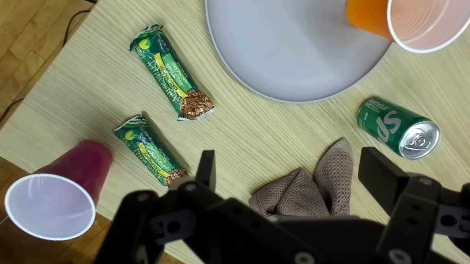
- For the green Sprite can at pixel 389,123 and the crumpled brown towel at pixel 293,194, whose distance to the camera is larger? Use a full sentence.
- Between the green Sprite can at pixel 389,123 and the crumpled brown towel at pixel 293,194, the greater distance from the camera belongs to the crumpled brown towel.
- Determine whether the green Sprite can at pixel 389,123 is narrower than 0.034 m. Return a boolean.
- False
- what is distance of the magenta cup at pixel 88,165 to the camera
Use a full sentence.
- Looking through the camera, the magenta cup at pixel 88,165 is about 33.9 cm away.
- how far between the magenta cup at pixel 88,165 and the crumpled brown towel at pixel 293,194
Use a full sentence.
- A straight line from the magenta cup at pixel 88,165 to the crumpled brown towel at pixel 293,194 would be 29.8 cm long.
